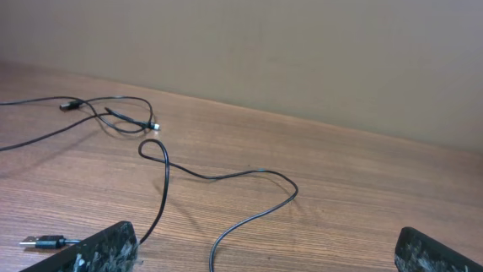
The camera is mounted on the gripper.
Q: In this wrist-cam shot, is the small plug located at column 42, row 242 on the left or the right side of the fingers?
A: Left
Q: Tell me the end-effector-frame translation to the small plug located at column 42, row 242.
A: Left by 20.7 cm, then down by 11.8 cm, then forward by 11.0 cm
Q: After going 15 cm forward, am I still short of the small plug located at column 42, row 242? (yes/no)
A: No
